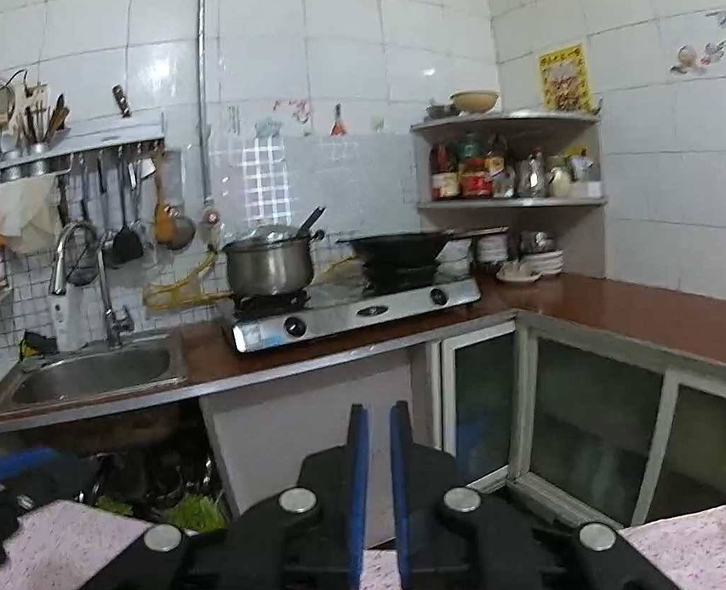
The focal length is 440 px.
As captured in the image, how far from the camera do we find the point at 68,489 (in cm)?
14.2

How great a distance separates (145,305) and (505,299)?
116.9 centimetres

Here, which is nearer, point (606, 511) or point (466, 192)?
point (606, 511)

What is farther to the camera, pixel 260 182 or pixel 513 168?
pixel 513 168

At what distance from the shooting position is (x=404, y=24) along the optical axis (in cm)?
159.6

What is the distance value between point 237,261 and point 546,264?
46.75 inches

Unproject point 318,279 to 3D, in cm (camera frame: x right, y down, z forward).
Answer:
(-15.0, -5.3, 147.2)

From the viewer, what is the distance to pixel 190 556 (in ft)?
0.216

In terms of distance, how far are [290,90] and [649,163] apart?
1.320 meters

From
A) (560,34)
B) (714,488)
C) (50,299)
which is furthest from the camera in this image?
(560,34)

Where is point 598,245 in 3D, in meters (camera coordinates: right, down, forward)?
(0.935, -0.202, 1.557)

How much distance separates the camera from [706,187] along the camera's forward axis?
1081 mm

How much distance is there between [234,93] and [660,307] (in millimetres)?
1553

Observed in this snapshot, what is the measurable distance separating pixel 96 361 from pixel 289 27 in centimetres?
131.3

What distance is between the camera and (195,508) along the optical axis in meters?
1.012

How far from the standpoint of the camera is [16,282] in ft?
3.681

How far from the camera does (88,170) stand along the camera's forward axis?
1140 mm

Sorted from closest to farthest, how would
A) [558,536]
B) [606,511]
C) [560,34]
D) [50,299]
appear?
[558,536] < [606,511] < [50,299] < [560,34]

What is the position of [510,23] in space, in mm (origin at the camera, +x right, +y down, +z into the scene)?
(680, -1281, 1687)

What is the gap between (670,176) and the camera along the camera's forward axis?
1.204 metres

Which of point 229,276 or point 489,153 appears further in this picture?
point 489,153

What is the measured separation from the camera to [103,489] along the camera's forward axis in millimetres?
1074

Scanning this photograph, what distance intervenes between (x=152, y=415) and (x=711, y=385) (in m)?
1.276
